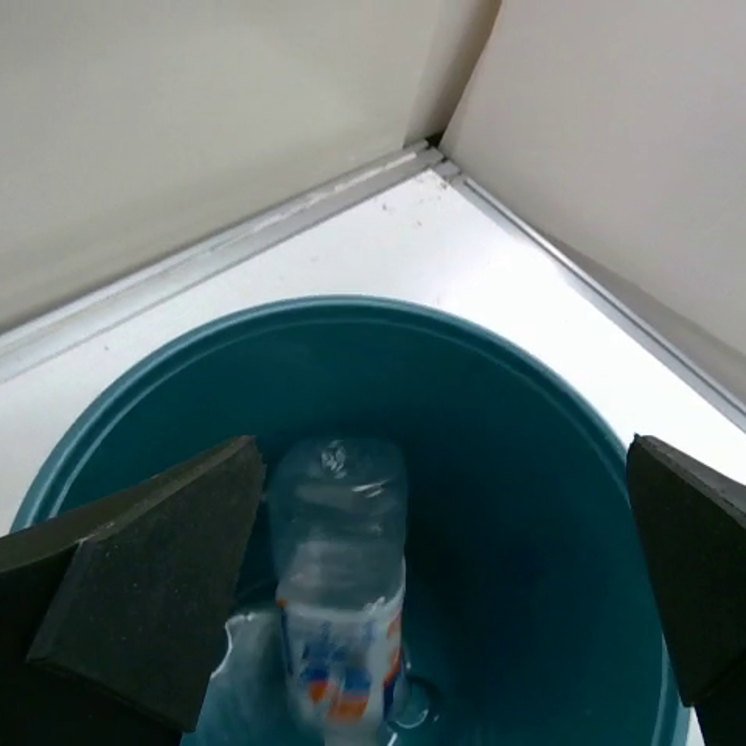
Decreasing the gripper's distance from the bottle requires a lateral move to the left.
Since the bin at x=532, y=633 won't move, the bottle must go to the right in the image to meet it.
The answer for where the bottle is vertically in the image relative to the bin at x=532, y=633 is up.
